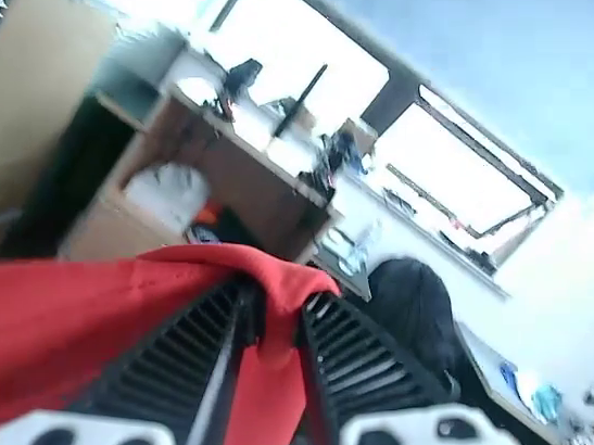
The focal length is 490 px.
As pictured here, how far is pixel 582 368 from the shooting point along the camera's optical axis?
7.755ft

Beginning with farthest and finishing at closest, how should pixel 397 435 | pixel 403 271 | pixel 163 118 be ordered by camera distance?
pixel 403 271 > pixel 163 118 > pixel 397 435

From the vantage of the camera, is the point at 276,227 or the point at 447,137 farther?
the point at 447,137

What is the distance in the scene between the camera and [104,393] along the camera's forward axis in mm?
87

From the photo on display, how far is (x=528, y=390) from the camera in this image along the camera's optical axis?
203.5cm

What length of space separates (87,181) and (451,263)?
1.64 m

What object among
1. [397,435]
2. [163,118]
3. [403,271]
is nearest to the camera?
[397,435]

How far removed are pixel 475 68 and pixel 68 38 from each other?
1586mm

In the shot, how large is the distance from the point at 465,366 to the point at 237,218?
3.649 feet

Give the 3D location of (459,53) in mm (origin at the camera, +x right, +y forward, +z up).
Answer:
(700, 2084, 726)

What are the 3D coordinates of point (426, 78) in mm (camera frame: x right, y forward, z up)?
(563, 2114, 627)

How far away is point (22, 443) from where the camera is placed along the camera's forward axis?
71 mm

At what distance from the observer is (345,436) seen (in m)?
0.08

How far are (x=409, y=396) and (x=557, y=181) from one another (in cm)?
236.9

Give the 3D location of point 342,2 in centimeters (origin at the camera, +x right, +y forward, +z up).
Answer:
(19.6, 208.8, 94.7)

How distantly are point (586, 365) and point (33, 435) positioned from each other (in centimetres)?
277.4

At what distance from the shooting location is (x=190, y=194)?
1.55 m

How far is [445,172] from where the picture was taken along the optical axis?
2.25 m

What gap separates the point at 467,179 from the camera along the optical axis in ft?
7.36

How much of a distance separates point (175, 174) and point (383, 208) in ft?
3.57

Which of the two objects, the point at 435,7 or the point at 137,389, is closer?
the point at 137,389

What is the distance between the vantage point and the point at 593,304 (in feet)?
7.55

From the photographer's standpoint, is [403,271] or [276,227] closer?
[276,227]
